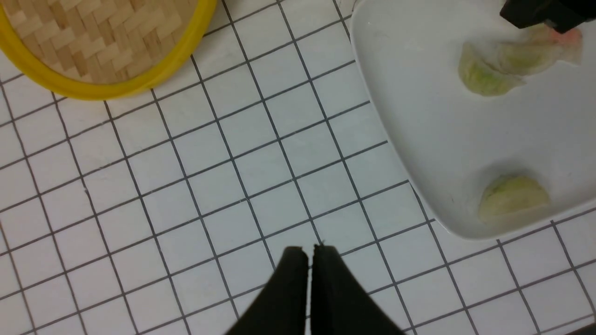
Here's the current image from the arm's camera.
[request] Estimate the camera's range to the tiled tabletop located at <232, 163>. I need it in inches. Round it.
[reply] 15 inches.
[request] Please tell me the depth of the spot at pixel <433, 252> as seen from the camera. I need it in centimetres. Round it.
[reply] 37 centimetres.
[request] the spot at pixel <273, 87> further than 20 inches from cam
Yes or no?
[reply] No.
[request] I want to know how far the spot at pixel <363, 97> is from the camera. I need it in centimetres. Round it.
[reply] 38 centimetres.
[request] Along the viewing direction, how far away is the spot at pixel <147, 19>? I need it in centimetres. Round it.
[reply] 38 centimetres.
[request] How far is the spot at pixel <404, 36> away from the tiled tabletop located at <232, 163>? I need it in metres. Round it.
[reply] 0.19 metres.
